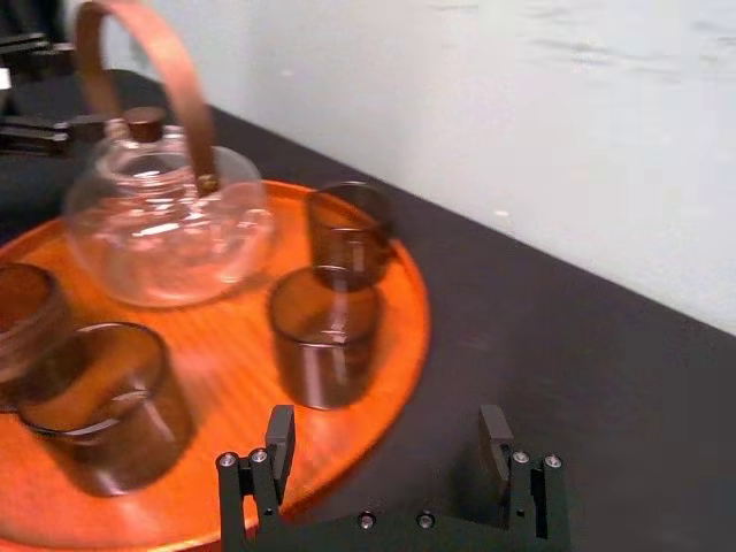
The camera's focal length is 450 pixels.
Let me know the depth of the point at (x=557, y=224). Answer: 405 millimeters
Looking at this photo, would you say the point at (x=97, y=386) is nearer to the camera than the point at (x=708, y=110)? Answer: yes
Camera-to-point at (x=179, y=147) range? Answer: 303 millimeters
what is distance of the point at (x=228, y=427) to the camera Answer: 259 millimeters
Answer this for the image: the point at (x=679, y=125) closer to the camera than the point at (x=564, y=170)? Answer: yes
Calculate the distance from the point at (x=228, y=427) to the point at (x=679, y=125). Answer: 355 millimeters
